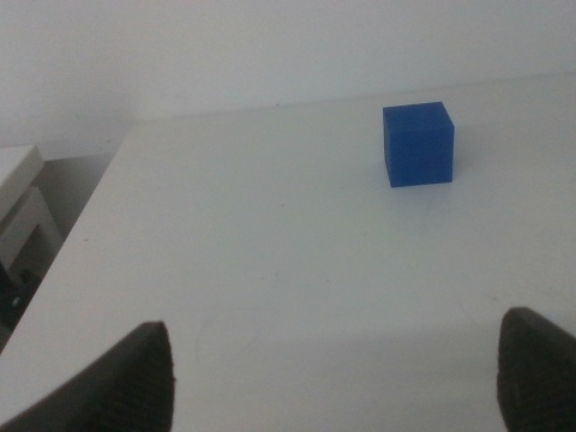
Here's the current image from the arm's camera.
**I'm about to grab the blue cube. How wide is it (centimetres)?**
5.3 cm.

**The blue cube is how far from the camera (centimetres)?**
41.7 cm.

**What's the depth of the dark rod in this frame (centimetres)?**
49.1 cm.

